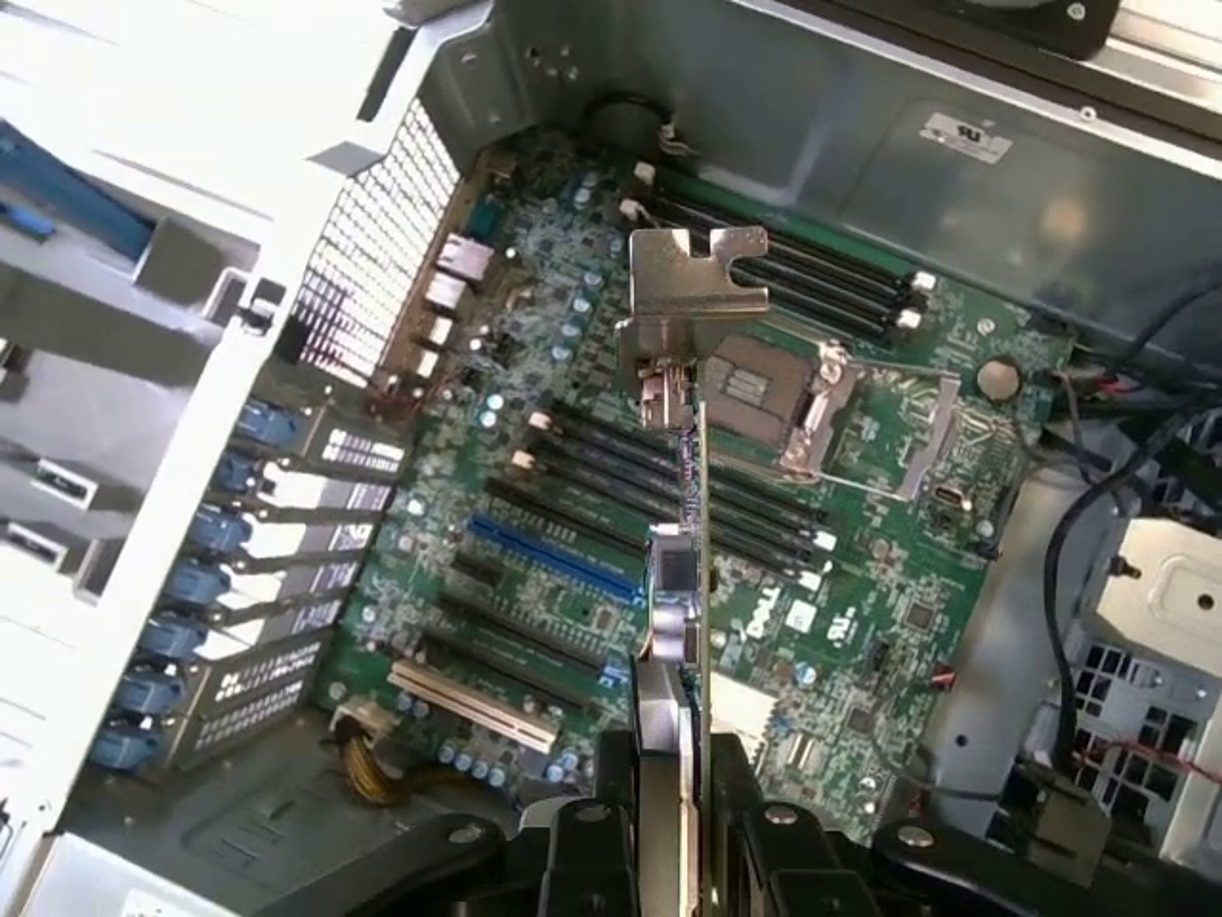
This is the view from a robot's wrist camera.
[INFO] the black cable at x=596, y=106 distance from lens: 35.3 cm.
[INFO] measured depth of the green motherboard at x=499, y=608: 37.6 cm.
